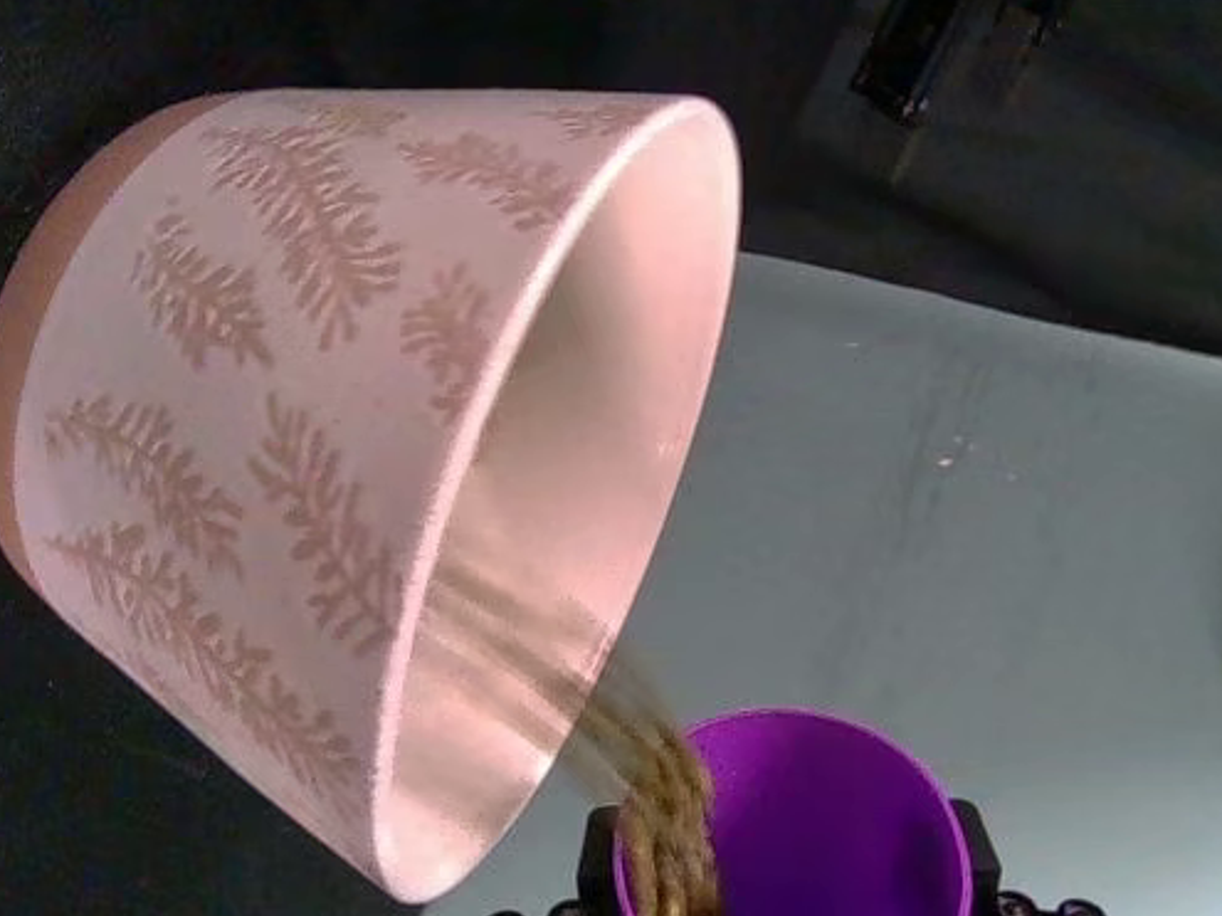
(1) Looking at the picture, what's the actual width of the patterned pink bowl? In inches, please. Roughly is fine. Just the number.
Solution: 5
